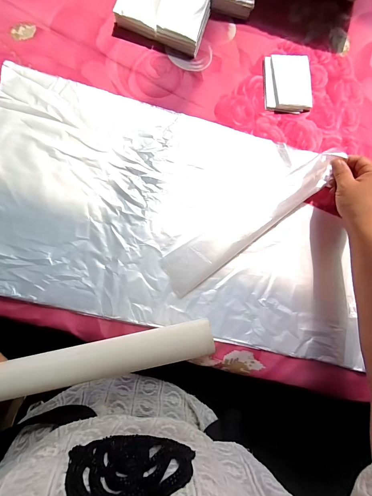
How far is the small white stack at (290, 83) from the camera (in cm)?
41.7
